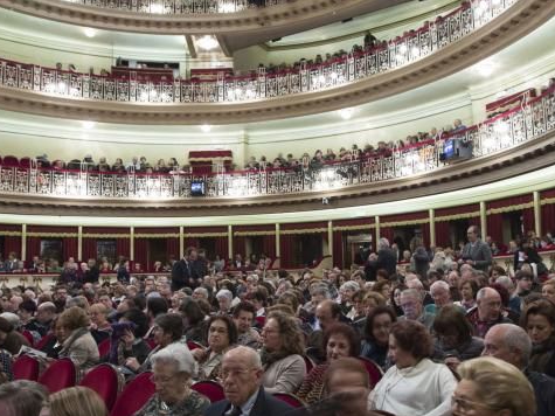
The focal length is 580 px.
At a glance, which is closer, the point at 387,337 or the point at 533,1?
the point at 387,337

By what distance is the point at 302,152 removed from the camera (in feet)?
66.0

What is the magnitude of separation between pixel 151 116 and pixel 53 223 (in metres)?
4.49

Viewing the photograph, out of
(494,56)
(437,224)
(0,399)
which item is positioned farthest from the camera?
(437,224)

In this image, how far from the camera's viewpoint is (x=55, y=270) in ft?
54.4

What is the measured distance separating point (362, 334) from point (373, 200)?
12.4 m

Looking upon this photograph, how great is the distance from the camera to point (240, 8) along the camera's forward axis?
19895mm

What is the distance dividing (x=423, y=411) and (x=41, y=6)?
18815 mm

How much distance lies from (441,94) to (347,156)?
3.20 metres

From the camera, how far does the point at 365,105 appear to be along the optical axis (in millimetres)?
17856

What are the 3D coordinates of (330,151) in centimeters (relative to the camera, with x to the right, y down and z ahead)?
(180, -187, 1958)

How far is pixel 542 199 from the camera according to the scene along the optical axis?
45.1 feet

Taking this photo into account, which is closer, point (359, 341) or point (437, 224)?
point (359, 341)

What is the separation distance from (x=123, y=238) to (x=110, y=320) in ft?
40.8

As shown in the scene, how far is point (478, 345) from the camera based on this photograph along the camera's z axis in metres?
3.36

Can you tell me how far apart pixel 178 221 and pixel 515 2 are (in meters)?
12.1

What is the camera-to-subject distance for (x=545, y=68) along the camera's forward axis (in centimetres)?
1381

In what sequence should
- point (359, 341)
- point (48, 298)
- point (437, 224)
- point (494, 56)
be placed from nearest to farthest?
point (359, 341) → point (48, 298) → point (494, 56) → point (437, 224)

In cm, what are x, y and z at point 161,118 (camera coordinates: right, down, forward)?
(-363, -280, 1885)

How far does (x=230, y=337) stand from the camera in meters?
4.08

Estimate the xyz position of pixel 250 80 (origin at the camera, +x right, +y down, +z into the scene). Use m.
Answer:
(-0.83, -4.09, 19.08)

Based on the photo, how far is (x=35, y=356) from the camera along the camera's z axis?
4.76m

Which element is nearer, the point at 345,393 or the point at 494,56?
the point at 345,393
